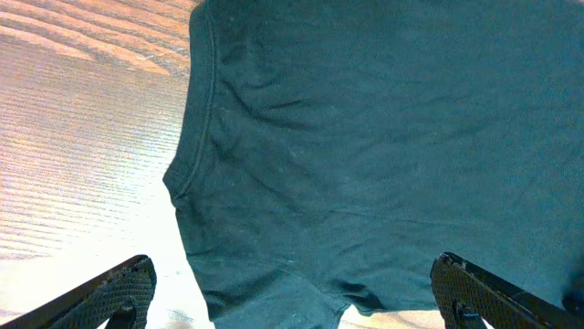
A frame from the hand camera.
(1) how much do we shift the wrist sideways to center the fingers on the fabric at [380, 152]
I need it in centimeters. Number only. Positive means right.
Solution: +8.9
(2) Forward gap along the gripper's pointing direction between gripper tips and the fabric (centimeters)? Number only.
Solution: 21.2
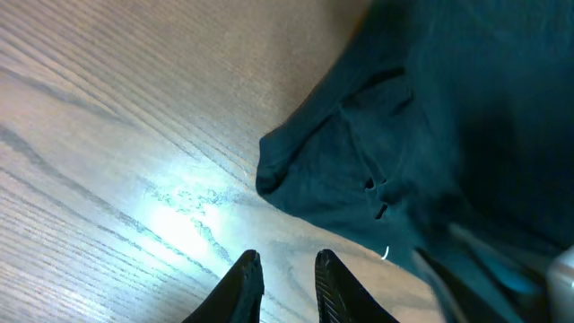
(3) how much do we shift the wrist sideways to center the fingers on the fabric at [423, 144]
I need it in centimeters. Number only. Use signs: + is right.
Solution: +11.7
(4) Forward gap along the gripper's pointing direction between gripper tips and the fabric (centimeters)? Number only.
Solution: 16.3
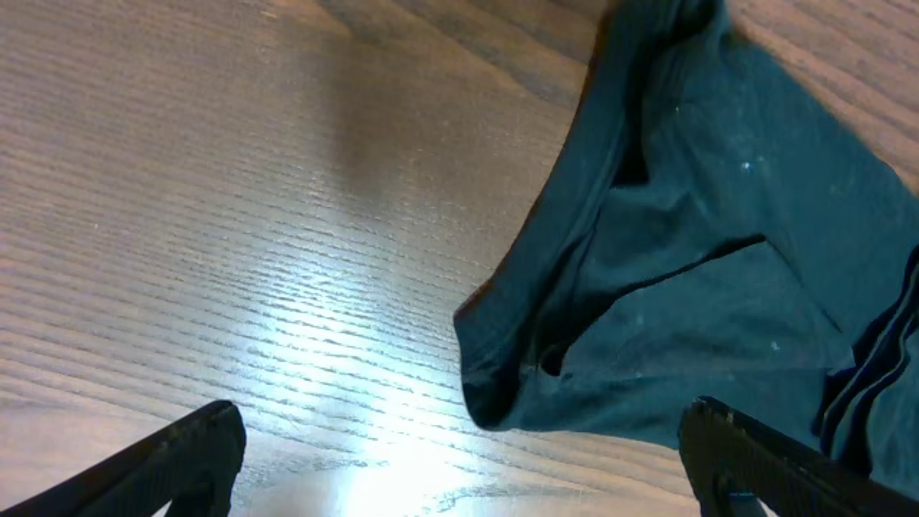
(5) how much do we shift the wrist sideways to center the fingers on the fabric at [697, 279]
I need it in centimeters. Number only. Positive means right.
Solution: +11.4
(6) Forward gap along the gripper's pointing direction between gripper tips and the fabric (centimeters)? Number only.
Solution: 12.7
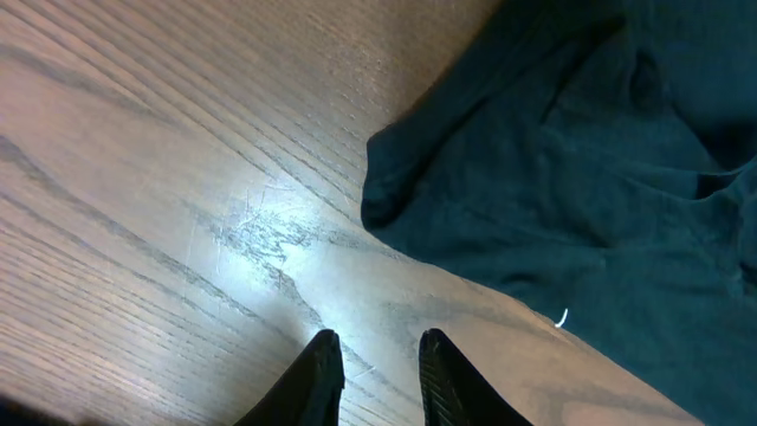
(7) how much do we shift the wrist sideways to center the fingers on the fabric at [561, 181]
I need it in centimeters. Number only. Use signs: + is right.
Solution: +9.6
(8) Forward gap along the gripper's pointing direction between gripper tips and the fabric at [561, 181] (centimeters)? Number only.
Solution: 12.0
